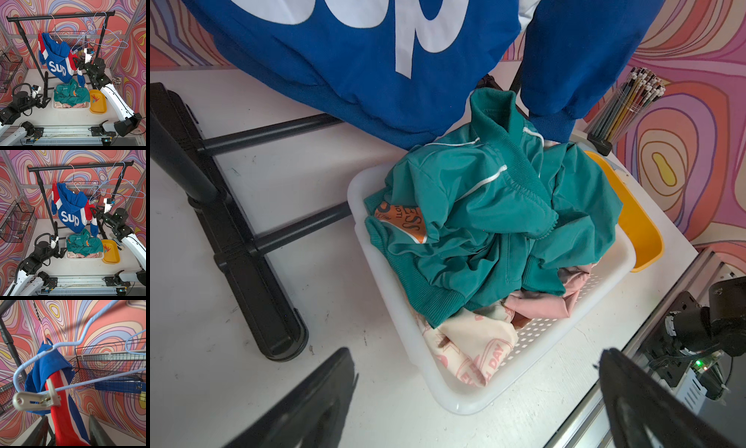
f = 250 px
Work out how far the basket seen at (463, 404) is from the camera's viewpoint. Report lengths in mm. 214 millimeters
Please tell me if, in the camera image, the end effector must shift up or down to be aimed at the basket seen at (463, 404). down
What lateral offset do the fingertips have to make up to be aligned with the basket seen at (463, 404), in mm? 9 millimeters left
